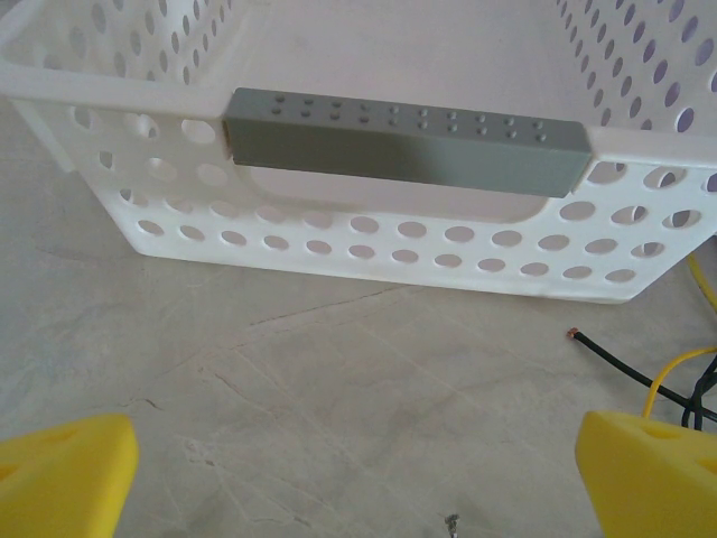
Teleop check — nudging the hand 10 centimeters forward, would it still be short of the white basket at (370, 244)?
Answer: Nope.
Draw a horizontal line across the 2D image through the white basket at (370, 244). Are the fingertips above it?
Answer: Nope.
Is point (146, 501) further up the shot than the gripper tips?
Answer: Nope.
